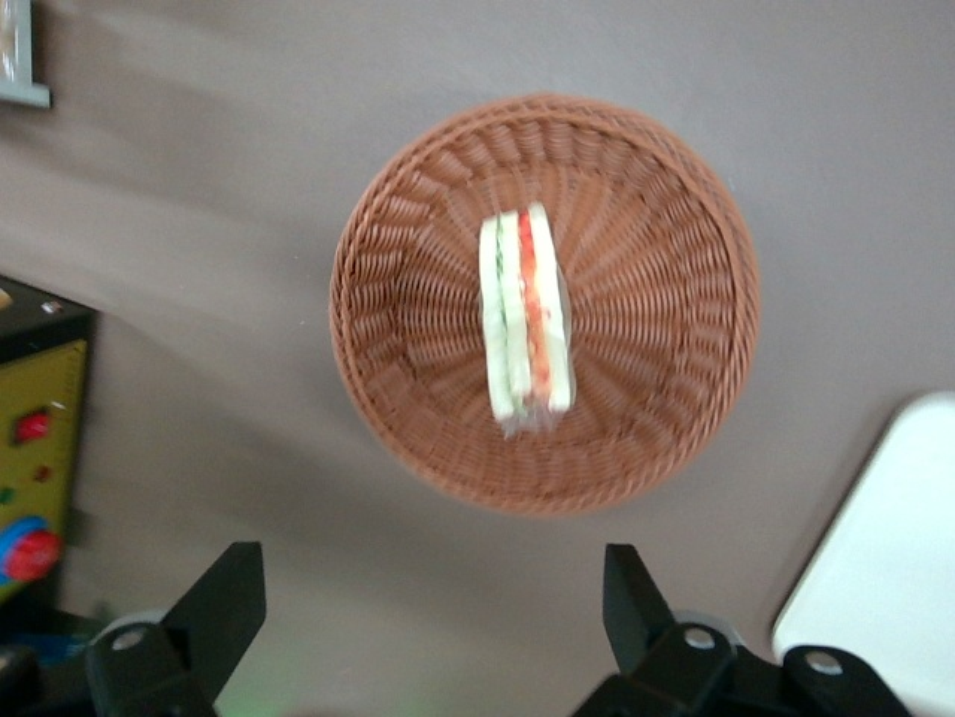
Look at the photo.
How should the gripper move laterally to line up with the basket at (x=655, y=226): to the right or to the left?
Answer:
Right.
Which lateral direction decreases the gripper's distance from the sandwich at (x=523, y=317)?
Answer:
Right.
